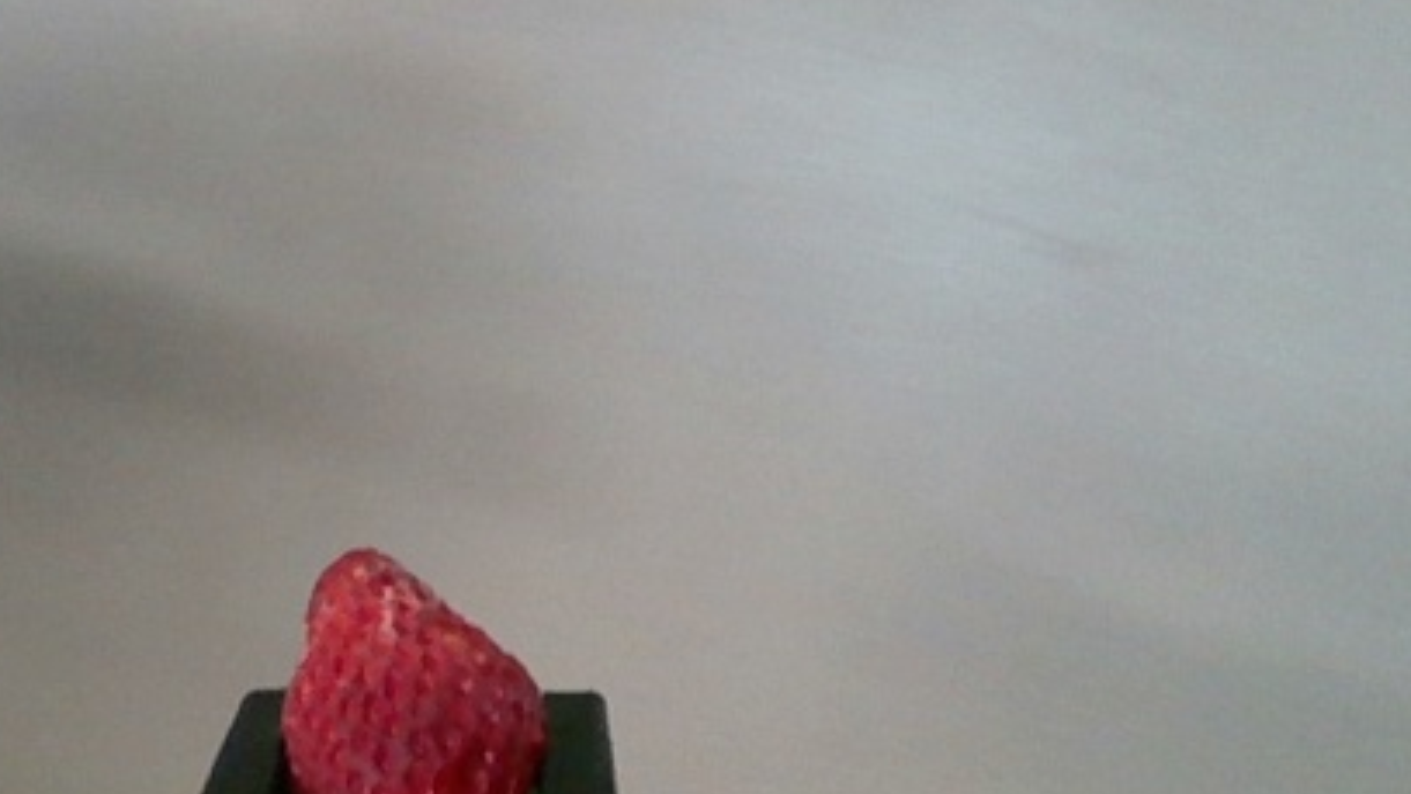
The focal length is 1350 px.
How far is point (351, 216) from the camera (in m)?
0.347
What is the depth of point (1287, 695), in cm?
36.2
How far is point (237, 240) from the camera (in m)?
0.349
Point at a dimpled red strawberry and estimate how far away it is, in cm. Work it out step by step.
Pixel: (414, 726)
Opposite edges: (286, 740), (542, 724)
Size in pixels = sqrt((542 - 286)**2 + (740 - 724)**2) = 256 px
Actual size ~ 2.6 cm
Distance = focal length * actual size / size in pixels = 1350 * 2.6 / 256 = 13.7 cm
